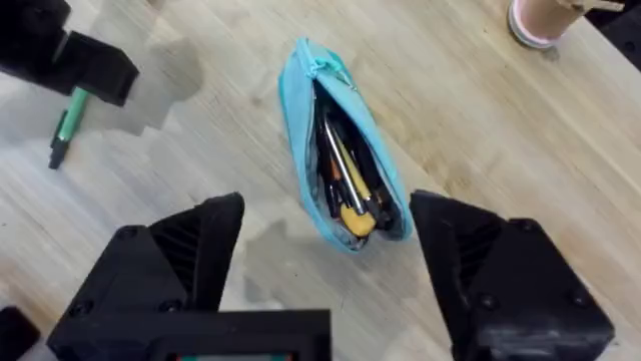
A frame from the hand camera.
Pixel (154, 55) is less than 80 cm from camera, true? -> Yep
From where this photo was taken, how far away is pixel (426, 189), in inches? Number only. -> 17.2
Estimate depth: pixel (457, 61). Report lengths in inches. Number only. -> 18.2
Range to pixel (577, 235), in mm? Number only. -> 453
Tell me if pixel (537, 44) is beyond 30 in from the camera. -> Nope
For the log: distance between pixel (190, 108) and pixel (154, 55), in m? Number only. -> 0.074
